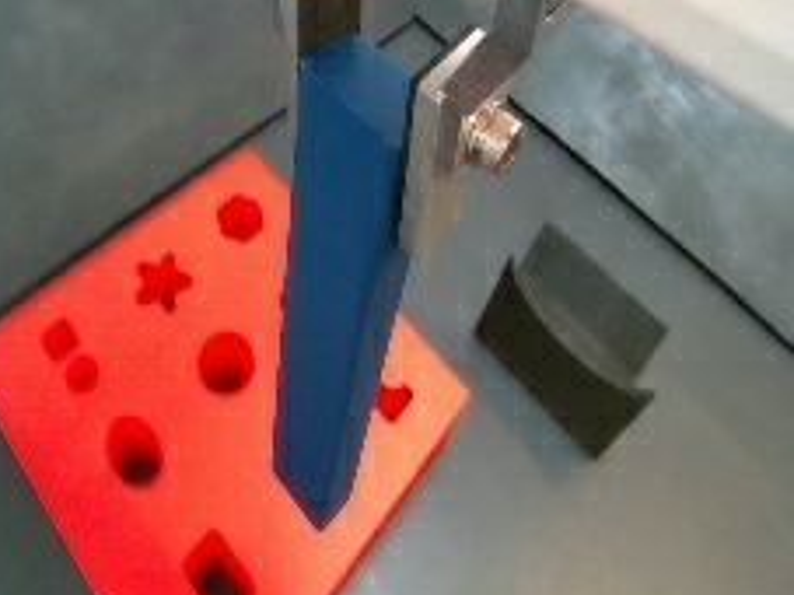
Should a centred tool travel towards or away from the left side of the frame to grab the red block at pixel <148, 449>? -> Towards.
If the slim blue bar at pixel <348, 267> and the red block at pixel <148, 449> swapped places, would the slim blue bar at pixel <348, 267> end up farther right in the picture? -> No.
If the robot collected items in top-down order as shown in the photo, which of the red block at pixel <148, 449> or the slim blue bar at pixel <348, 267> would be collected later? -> The red block.
